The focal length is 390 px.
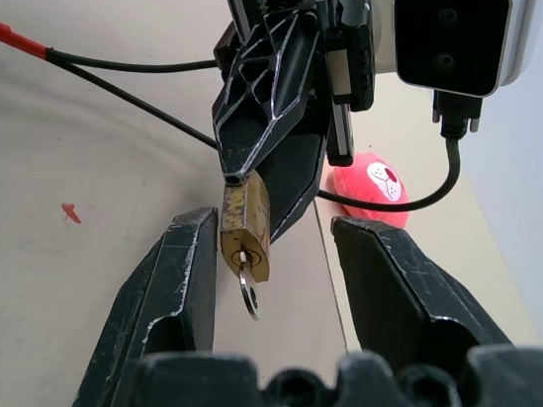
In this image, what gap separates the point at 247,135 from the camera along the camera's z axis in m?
0.109

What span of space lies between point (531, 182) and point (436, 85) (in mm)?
511

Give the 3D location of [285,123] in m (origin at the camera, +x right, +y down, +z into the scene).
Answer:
(0.004, -0.023, 0.114)

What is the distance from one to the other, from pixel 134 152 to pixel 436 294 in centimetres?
24.1

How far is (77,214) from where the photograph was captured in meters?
0.224

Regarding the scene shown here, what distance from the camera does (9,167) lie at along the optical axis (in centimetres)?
21.1

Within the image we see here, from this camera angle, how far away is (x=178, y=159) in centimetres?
29.0

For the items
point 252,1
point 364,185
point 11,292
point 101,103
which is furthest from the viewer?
point 364,185

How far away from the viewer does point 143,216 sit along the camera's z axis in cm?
25.2

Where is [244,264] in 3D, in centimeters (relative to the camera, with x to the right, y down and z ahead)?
(-0.7, 1.6, 10.1)

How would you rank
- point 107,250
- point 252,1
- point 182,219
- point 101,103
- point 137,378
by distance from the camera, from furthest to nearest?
1. point 101,103
2. point 107,250
3. point 252,1
4. point 182,219
5. point 137,378

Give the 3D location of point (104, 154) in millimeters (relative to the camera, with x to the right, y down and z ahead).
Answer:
(-111, -33, 253)

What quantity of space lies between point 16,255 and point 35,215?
25mm

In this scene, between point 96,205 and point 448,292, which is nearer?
point 448,292

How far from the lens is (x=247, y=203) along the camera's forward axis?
0.330 feet

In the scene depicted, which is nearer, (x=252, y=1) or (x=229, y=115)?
(x=229, y=115)

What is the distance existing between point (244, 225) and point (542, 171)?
0.618 m

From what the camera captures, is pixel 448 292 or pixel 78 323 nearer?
pixel 448 292

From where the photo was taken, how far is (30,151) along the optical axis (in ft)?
0.731

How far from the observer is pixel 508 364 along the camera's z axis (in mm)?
57

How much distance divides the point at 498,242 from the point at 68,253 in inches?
22.97

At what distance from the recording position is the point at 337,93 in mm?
160

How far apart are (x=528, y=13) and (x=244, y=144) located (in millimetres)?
113
